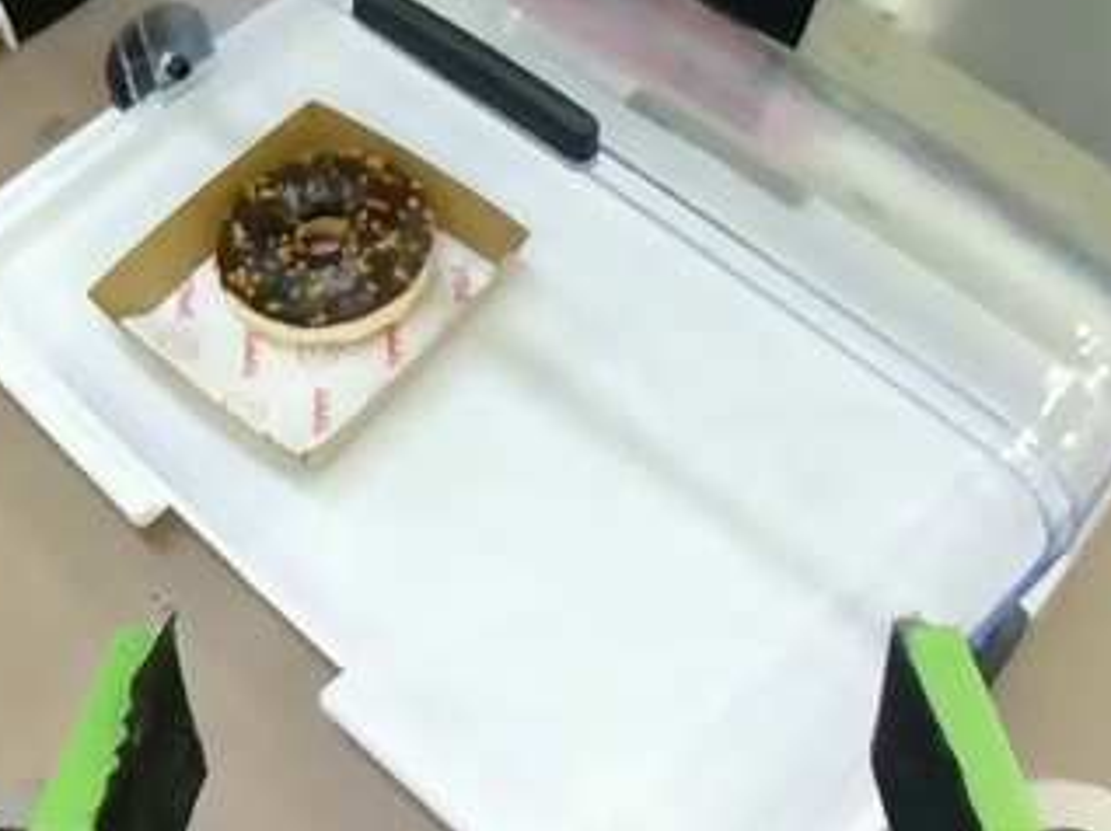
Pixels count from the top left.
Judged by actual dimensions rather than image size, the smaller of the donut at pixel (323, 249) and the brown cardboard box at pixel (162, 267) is the donut.
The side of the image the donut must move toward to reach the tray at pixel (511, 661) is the right.
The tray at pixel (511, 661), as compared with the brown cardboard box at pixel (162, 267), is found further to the right in the image.
